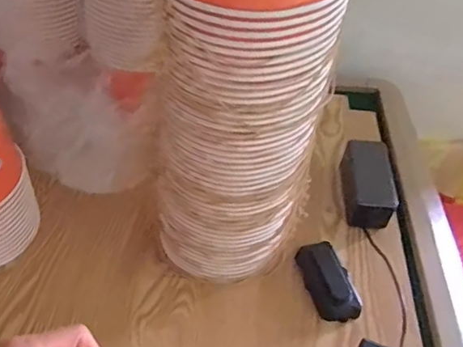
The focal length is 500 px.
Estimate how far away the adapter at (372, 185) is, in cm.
69.6
